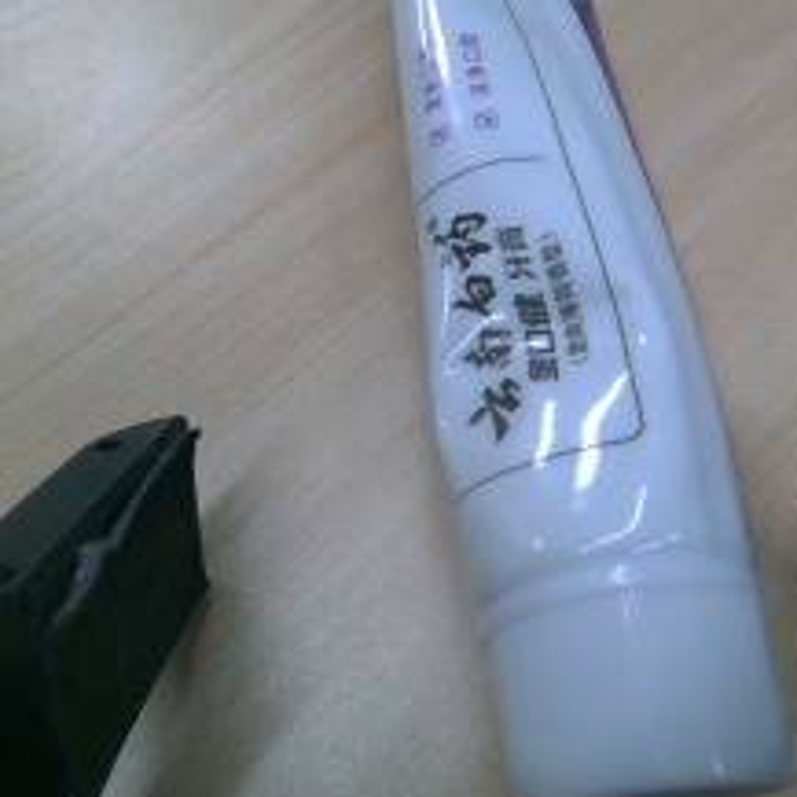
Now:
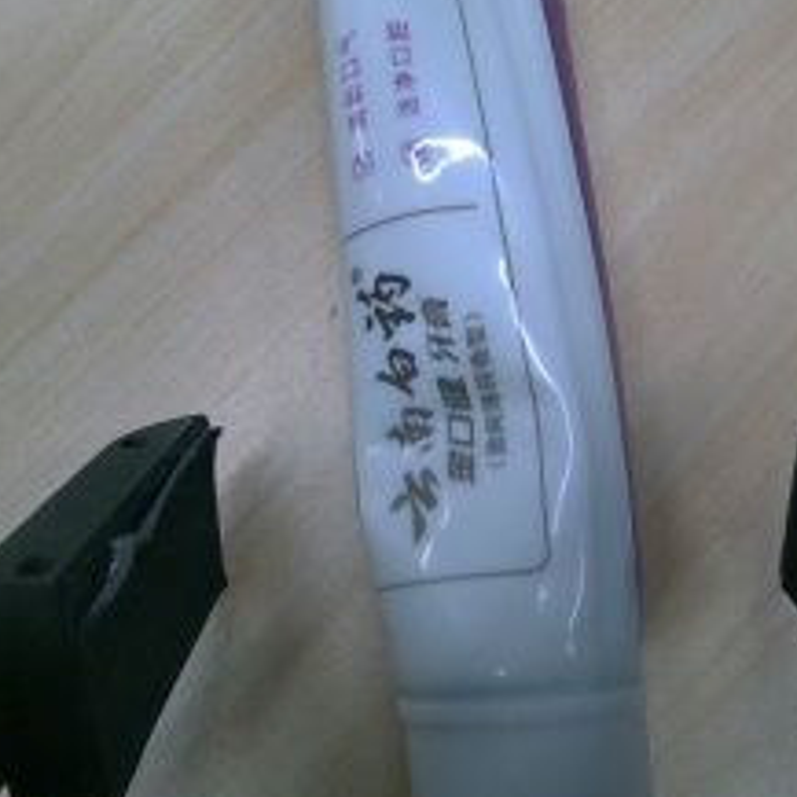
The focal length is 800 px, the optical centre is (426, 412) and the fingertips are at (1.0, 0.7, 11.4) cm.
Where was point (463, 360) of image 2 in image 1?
[540, 275]
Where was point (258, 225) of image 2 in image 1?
[330, 237]
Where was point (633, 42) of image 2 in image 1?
[667, 103]
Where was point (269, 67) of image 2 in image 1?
[348, 120]
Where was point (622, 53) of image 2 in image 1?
[658, 110]
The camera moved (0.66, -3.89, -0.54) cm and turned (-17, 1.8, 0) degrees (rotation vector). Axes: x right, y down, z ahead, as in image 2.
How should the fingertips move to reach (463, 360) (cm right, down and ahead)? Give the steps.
Match in image 1: (540, 275)
Lens distortion: small
Corrected for the turn = (540, 275) rotated by (17, -1.8, 0) degrees = (525, 11)
Shift in y = 11 - 360 = -349 px
Pixels from centre = 11 - 412 = -401 px
Depth = (focal length * move down - pixels from centre * move ahead) / shift = (800 * (-3.89) - (-401) * (-0.54)) / (-349) = (-3112 - 216.54) / (-349) = -3328.54 / (-349) = 9.5 cm
Right of the camera = (x - centre x) * depth / focal length = (463 - 426) * 9.5 / 800 = 0.4 cm
Down from the camera = (y - centre y) * depth / focal length = (360 - 412) * 9.5 / 800 = -0.6 cm
From the fingertips = (right, down, depth) - fingertips = (0.4, -0.6, 9.5) - (1.0, 0.7, 11.4) = (-0.6, -1.3, -1.9) cm
Between the fingers? no
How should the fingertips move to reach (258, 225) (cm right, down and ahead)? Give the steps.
Match in image 1: (330, 237)
Lens distortion: small
Corrected for the turn = (330, 237) rotated by (17, -1.8, 0) degrees = (291, -39)
Shift in y = -39 - 225 = -264 px
Pixels from centre = -39 - 412 = -451 px
Depth = (focal length * move down - pixels from centre * move ahead) / shift = (800 * (-3.89) - (-451) * (-0.54)) / (-264) = (-3112 - 243.54) / (-264) = -3355.54 / (-264) = 12.7 cm
Right of the camera = (x - centre x) * depth / focal length = (258 - 426) * 12.7 / 800 = -2.7 cm
Down from the camera = (y - centre y) * depth / focal length = (225 - 412) * 12.7 / 800 = -3.0 cm
From the fingertips = (right, down, depth) - fingertips = (-2.7, -3.0, 12.7) - (1.0, 0.7, 11.4) = (-3.7, -3.7, 1.3) cm
Between the fingers? no
